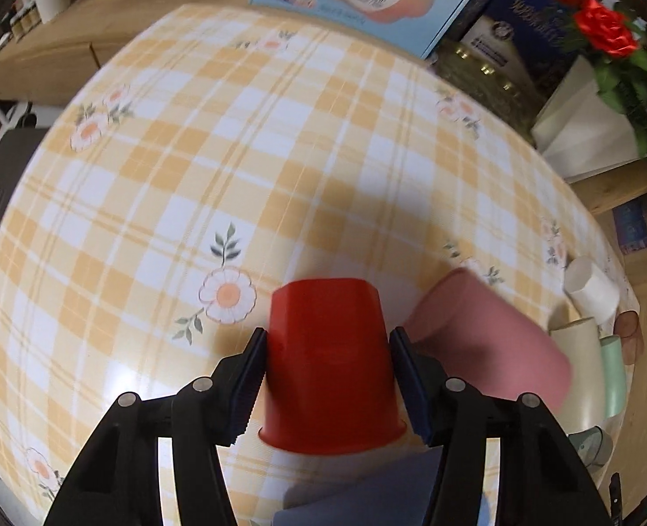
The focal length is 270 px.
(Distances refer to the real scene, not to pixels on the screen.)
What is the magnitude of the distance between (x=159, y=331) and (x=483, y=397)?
14.8 cm

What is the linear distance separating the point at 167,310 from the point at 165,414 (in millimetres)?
74

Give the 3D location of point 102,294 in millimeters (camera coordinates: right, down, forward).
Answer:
(-126, 18, 117)

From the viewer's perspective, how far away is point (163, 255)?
132 mm

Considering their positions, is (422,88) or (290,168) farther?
(422,88)

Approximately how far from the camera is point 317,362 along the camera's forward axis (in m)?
0.087

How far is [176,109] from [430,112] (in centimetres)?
21.5

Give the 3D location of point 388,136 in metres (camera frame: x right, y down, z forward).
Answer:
(0.049, -0.097, 0.188)

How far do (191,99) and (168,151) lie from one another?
0.049 m

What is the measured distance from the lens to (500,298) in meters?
0.121

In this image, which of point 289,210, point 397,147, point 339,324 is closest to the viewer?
point 339,324

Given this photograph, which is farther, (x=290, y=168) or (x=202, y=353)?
(x=290, y=168)

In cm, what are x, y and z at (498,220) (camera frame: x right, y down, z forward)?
(15.4, -3.7, 20.1)

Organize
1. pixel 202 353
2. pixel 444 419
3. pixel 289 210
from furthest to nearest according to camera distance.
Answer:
1. pixel 289 210
2. pixel 202 353
3. pixel 444 419

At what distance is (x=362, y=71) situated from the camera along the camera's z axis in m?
0.202

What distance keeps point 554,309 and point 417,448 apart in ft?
0.670

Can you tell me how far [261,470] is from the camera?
118mm

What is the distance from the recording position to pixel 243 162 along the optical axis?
0.155 metres

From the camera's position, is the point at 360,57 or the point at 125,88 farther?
the point at 360,57

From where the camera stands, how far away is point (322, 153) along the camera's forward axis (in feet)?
0.556

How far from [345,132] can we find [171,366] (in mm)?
186

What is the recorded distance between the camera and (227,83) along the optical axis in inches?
6.53

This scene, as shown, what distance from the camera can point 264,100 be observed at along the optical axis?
0.555 feet
